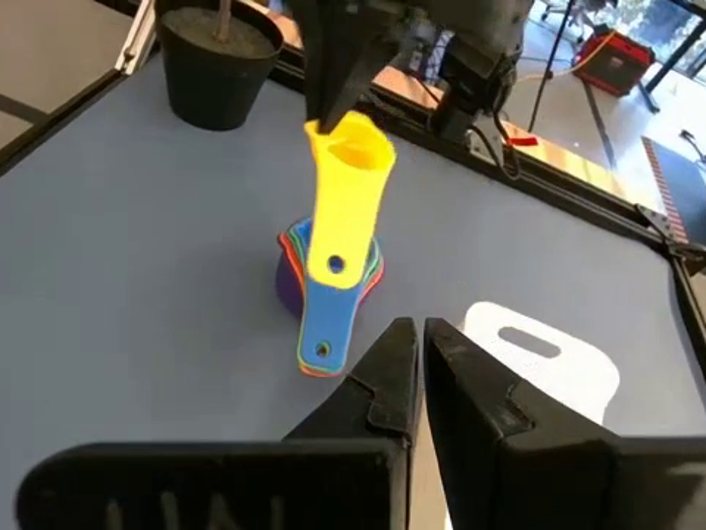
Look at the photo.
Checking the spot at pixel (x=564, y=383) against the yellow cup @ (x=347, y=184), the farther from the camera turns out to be the spot at pixel (x=564, y=383).
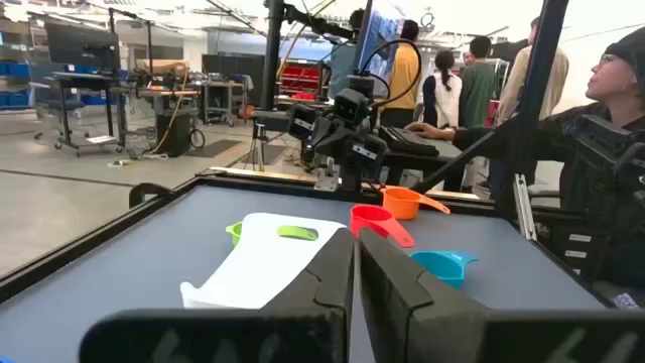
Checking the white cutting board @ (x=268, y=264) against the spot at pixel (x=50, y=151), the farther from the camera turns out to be the spot at pixel (x=50, y=151).
